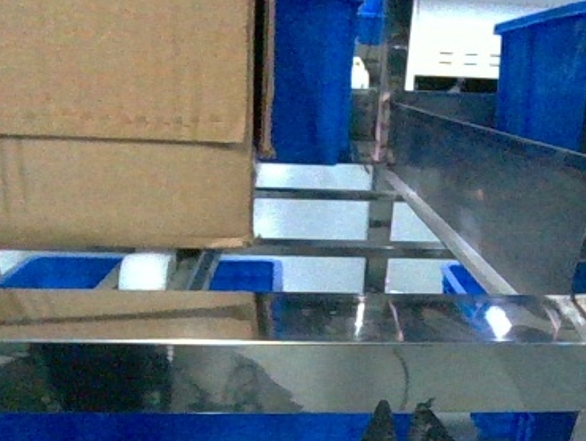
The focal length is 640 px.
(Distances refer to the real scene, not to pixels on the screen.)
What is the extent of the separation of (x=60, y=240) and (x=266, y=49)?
131mm

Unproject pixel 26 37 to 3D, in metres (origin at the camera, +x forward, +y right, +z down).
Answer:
(0.280, -0.110, -0.076)

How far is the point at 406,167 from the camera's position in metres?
0.798

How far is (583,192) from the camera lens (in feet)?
1.023

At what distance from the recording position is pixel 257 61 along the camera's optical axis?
313mm

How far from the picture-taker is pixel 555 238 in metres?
0.345

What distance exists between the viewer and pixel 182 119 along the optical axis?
0.291 m

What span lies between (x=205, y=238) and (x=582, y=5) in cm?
54.9

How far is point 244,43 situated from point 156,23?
38 mm

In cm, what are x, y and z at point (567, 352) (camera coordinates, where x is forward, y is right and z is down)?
(24.8, 11.3, 5.4)

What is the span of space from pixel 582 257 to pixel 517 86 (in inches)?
25.82

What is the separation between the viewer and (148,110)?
0.950 ft

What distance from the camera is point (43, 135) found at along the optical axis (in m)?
0.293

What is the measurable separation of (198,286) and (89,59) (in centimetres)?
11.1

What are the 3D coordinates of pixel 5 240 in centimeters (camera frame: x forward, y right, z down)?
(30.4, -13.2, 1.0)

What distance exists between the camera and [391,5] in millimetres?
895

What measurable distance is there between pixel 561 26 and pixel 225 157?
1.913ft

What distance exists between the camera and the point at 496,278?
0.425 meters

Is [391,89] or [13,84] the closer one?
[13,84]

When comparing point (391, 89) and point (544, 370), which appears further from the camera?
point (391, 89)
